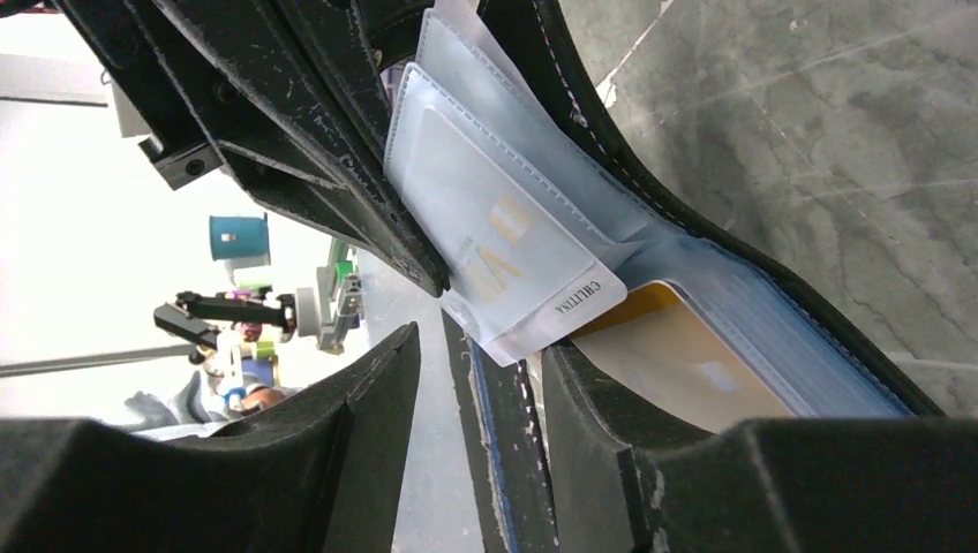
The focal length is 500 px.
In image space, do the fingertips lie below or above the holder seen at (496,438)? The fingertips appear above the holder seen at (496,438) in the photo.
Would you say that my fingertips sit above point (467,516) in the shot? Yes.
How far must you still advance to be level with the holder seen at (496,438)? The holder seen at (496,438): 2.1 inches.
